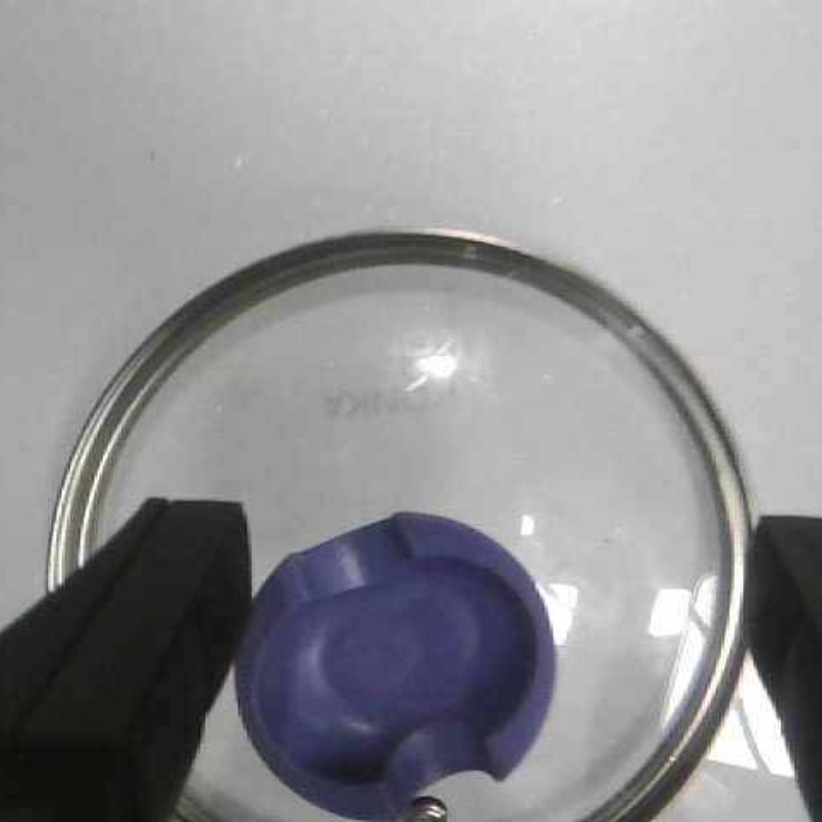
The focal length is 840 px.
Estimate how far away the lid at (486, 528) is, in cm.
21.0
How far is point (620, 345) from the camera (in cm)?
21.4
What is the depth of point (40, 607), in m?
0.082
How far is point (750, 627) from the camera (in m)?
0.104
